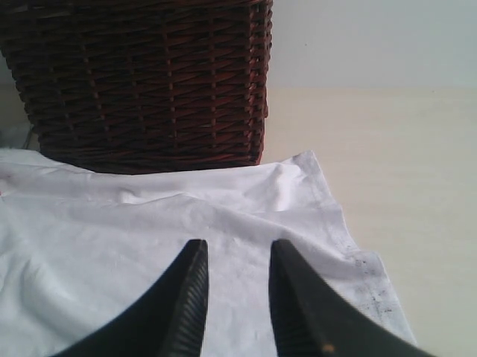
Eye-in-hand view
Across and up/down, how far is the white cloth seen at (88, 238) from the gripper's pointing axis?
Left by 14.5 cm and down by 12.5 cm.
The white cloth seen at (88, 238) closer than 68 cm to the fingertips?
Yes.
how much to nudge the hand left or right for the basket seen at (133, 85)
Left by 10.5 cm.
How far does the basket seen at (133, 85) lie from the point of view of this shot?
38.5 cm.
